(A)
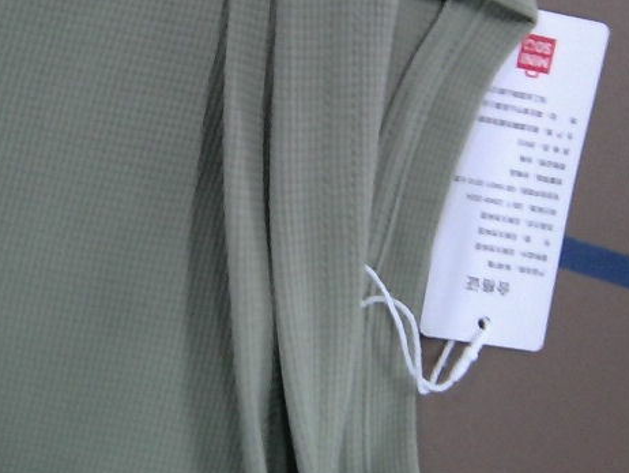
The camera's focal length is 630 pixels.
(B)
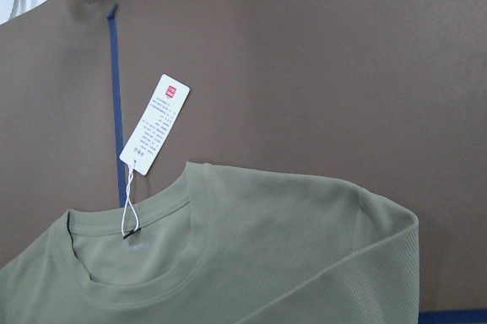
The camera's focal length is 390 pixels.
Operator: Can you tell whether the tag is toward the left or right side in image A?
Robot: Right
